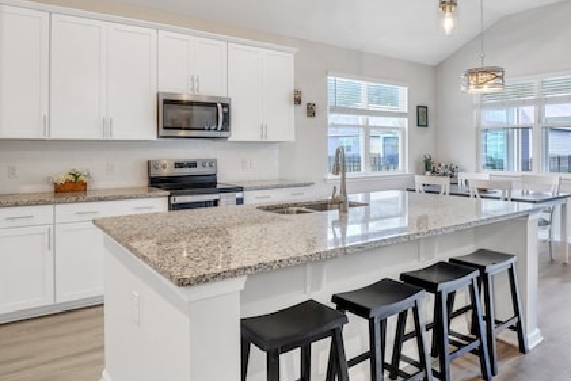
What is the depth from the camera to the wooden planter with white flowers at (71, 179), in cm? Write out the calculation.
Opposite edges: (52, 182), (89, 179)
True size parallel to the image plane ≈ 33.2 cm
Size in the image = √((89 - 52)² + (182 - 179)²) = 37 px
Focal length ≈ 410 px
Depth = focal length × true size / size in the image = 410 × 33.2 / 37 = 367.9 cm
